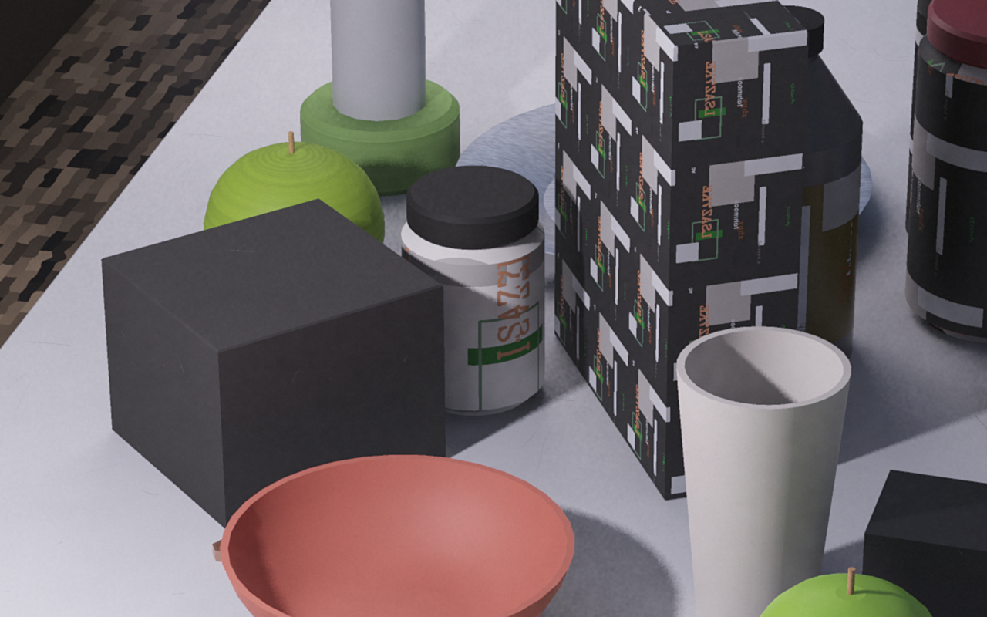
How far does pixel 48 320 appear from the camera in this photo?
1595 millimetres

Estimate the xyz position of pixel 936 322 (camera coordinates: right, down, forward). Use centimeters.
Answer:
(20.1, 0.6, 157.2)

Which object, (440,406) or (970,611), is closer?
(970,611)

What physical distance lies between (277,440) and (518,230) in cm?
14.3

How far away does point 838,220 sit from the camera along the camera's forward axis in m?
1.51

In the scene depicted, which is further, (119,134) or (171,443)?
(119,134)

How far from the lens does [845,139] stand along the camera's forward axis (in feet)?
4.91

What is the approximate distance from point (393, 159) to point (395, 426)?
27.3cm

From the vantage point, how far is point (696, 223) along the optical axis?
139.1 cm

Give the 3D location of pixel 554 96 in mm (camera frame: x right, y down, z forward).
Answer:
(32, -111, 1819)

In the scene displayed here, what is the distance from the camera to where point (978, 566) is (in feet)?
4.32

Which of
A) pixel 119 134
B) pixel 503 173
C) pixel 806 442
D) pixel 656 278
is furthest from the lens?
pixel 119 134

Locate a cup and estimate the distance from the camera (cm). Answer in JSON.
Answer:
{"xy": [759, 461], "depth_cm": 130.2}

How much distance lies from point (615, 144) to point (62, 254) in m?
1.63

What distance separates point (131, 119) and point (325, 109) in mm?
1580

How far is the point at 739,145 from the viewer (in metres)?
1.38

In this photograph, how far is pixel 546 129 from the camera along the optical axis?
174.9cm

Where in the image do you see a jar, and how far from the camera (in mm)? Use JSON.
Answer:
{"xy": [483, 281], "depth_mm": 1477}

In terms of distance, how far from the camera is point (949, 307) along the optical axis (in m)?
1.56
